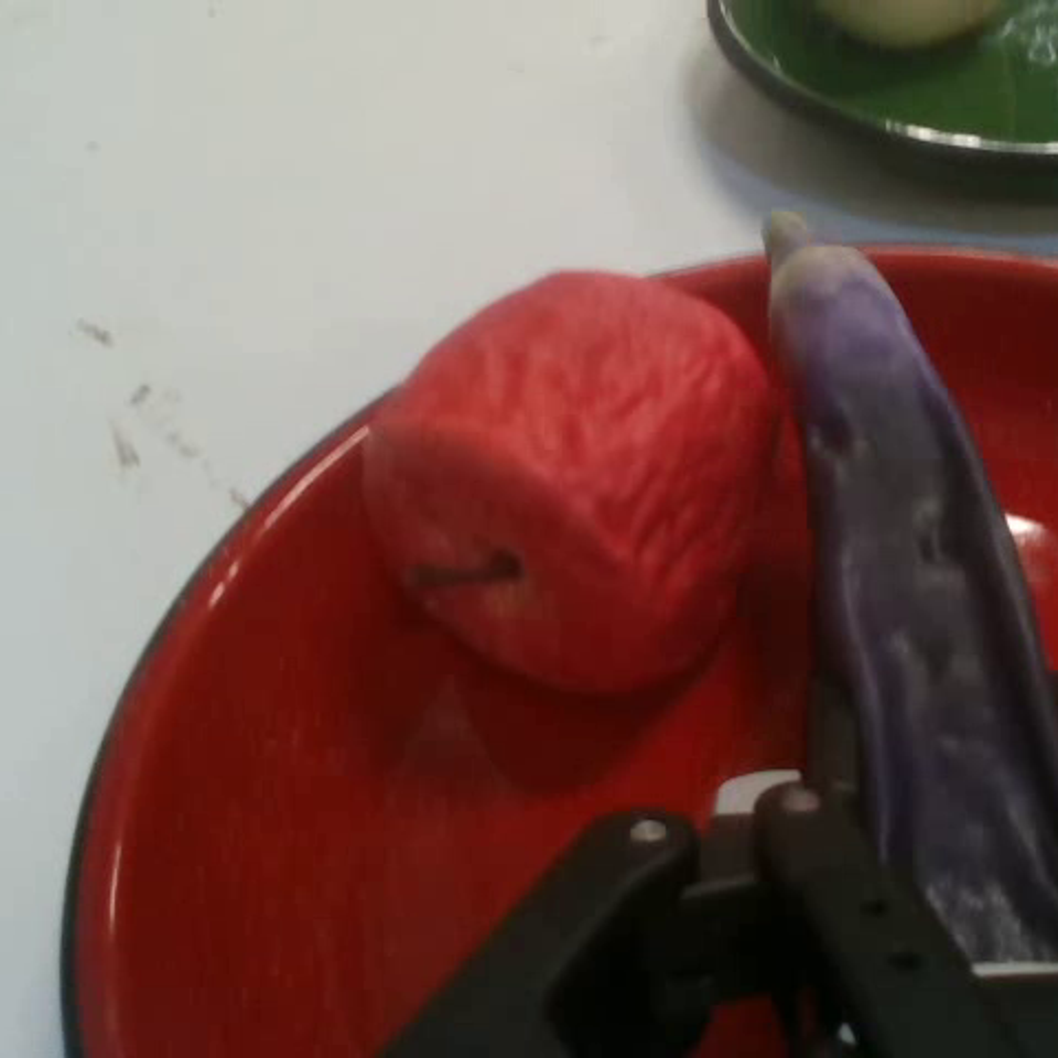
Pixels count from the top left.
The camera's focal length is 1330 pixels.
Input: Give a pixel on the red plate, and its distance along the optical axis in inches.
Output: (236, 862), 9 inches
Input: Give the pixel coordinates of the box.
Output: This photo doesn't show any box.
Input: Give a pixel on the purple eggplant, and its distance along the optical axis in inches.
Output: (924, 598), 7 inches
